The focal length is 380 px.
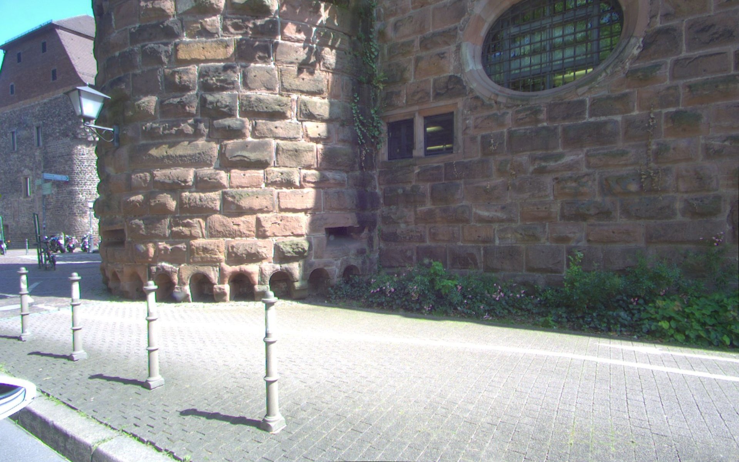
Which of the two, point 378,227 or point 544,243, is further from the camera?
point 378,227

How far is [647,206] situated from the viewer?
5713mm

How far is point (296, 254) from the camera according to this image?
6.96m

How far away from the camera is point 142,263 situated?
278 inches

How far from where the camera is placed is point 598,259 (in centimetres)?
604

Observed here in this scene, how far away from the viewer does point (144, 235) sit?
6936mm

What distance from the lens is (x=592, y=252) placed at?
240 inches

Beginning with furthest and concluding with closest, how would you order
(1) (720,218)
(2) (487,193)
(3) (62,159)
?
(3) (62,159) → (2) (487,193) → (1) (720,218)

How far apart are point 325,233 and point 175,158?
2.95 m

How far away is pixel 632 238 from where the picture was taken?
5.85 metres

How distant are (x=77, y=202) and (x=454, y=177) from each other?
40228mm

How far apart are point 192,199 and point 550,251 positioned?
626 centimetres

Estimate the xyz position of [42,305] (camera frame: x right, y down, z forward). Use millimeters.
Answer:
(-5935, 1184, 6860)

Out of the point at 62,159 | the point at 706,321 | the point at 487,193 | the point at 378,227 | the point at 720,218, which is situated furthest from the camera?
the point at 62,159

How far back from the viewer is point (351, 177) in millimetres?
7559

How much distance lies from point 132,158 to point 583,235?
805 centimetres

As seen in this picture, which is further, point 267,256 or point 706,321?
point 267,256

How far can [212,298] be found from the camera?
7.09 metres

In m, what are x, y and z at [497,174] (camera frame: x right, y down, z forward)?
(2.32, -1.11, 6.84)

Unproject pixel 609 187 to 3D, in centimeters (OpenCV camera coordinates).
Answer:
(378, -77, 597)

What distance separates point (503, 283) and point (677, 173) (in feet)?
9.87

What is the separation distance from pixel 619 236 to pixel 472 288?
236 centimetres

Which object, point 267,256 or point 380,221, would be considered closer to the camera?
point 267,256
